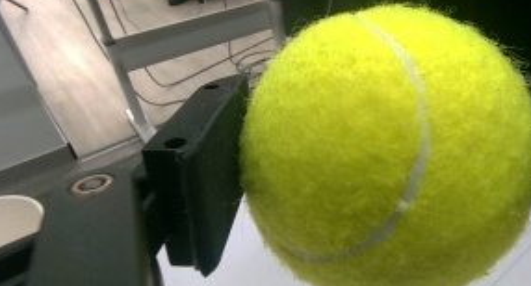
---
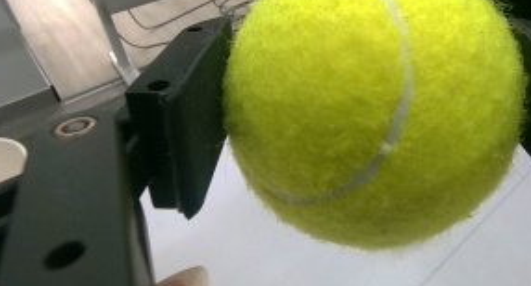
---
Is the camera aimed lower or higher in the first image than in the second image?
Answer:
higher
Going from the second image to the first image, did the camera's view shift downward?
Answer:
no
